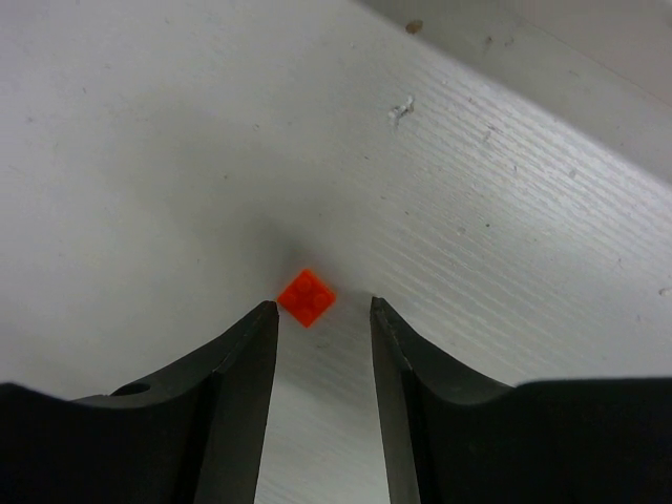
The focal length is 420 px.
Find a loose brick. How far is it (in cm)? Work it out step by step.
Position in the image: (308, 295)
Edges: (290, 314), (323, 281)
Size in pixels = √((323 - 290)² + (314 - 281)²) = 47 px
Real size ≈ 1.8 cm
Distance from the camera = focal length × real size / size in pixels = 420 × 1.8 / 47 = 16.1 cm
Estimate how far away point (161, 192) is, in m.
0.152
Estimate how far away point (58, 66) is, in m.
0.148
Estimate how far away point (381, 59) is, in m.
0.138
